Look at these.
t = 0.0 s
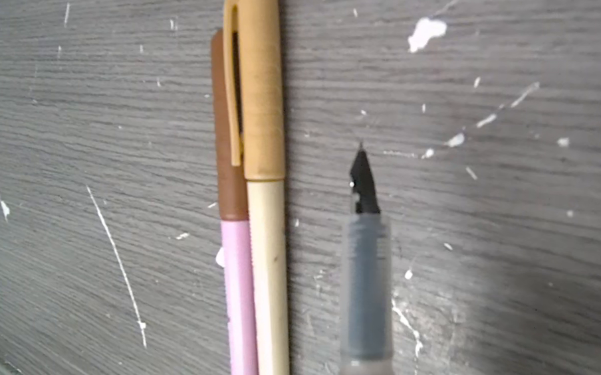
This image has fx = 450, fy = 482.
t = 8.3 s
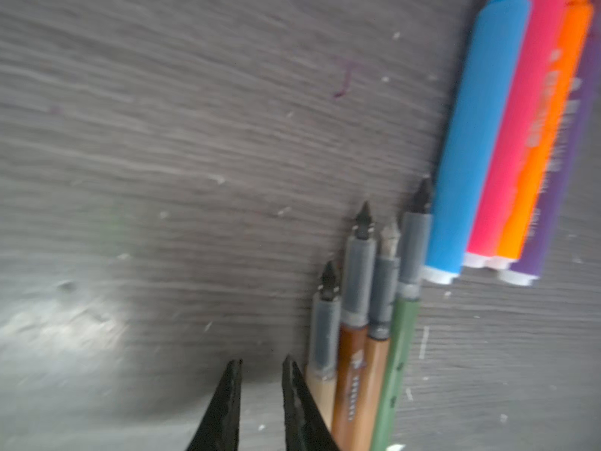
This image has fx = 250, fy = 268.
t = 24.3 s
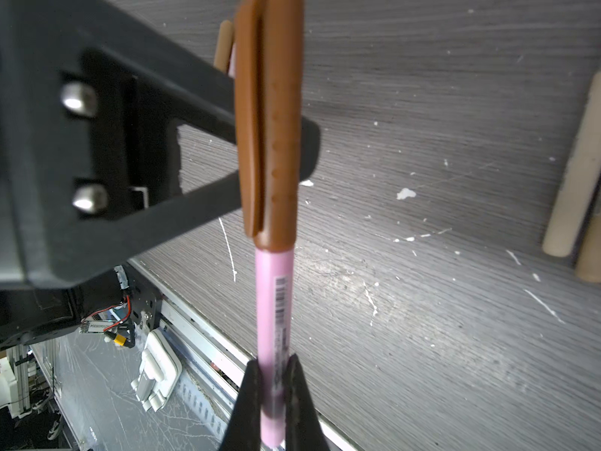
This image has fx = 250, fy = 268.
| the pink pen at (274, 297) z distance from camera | 80mm. |
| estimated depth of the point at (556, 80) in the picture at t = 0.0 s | 100mm. |
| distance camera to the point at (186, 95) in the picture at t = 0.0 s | 184mm. |
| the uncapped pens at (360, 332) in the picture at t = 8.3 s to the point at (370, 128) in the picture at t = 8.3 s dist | 73mm. |
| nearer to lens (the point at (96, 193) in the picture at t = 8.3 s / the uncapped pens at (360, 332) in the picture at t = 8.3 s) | The point at (96, 193) in the picture at t = 8.3 s. |
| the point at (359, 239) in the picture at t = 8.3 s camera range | 98mm. |
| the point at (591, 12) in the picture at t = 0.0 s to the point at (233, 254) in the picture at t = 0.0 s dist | 122mm. |
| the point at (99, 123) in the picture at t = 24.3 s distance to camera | 61mm. |
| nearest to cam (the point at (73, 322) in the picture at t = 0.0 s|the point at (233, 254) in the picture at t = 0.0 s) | The point at (233, 254) in the picture at t = 0.0 s. |
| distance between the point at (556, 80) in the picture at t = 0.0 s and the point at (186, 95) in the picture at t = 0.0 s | 133mm. |
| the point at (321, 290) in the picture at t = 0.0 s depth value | 147mm. |
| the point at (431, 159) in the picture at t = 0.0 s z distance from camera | 121mm. |
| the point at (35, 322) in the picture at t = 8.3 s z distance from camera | 65mm. |
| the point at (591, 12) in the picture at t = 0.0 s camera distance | 95mm. |
